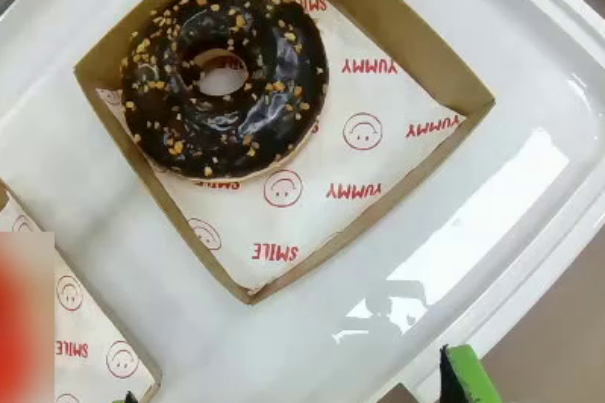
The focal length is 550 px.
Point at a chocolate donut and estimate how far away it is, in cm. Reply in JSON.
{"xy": [196, 134], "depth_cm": 22.3}
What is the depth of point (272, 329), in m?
0.235
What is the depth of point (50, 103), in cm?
28.0
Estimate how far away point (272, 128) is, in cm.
22.0
